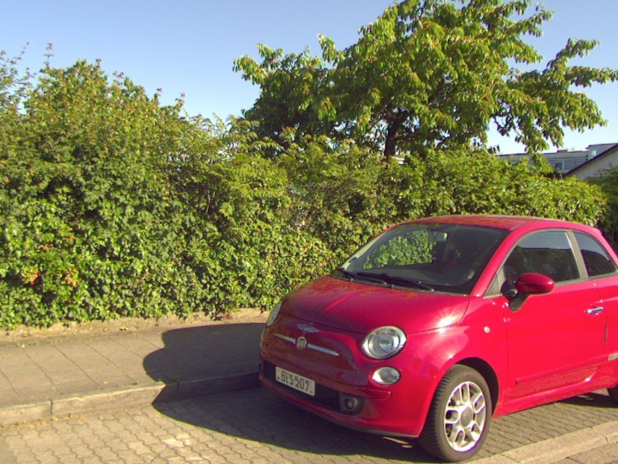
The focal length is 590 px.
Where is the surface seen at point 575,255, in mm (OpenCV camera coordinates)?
(2002, 163, 4970)

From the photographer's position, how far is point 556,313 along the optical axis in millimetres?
4632

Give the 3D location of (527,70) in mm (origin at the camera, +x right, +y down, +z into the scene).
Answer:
(3789, -2755, 11230)

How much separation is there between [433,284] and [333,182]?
4589mm

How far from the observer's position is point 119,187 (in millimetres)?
6172

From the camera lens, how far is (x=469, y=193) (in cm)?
962

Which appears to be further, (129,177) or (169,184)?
(169,184)

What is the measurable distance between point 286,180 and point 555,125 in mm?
5940

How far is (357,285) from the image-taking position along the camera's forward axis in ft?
13.6

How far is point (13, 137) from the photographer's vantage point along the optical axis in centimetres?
547

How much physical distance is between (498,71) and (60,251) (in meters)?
8.30

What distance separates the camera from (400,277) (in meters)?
4.22

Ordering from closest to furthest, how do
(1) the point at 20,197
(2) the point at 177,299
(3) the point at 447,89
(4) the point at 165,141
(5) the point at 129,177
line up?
(1) the point at 20,197, (5) the point at 129,177, (2) the point at 177,299, (4) the point at 165,141, (3) the point at 447,89

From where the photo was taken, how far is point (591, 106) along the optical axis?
11.9m

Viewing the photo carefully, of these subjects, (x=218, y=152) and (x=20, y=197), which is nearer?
(x=20, y=197)

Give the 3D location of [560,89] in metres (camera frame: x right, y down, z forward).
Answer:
(4.15, -2.30, 10.76)

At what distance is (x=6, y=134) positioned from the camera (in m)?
5.71

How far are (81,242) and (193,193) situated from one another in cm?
172

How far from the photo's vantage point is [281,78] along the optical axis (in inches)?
434

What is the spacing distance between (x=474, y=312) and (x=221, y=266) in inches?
145

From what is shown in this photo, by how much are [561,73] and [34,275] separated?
9.46 meters

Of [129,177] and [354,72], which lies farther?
[354,72]

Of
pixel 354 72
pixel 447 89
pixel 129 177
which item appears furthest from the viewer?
pixel 447 89
